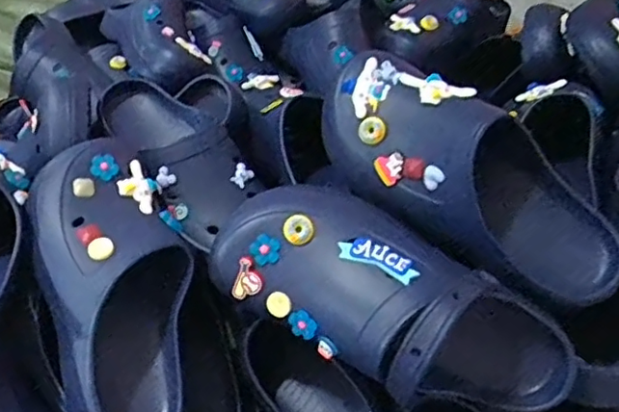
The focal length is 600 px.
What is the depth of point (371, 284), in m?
0.43
